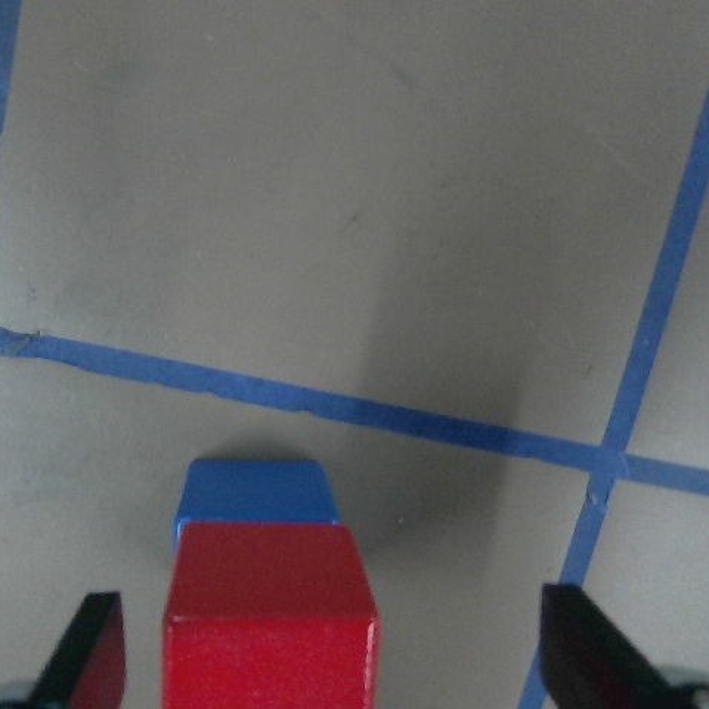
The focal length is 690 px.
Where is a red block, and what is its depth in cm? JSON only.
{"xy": [271, 616], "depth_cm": 15.5}
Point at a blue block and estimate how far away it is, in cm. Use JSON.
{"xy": [225, 491], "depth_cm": 21.9}
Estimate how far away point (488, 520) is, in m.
0.257
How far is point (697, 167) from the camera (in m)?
0.236
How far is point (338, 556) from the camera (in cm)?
18.2
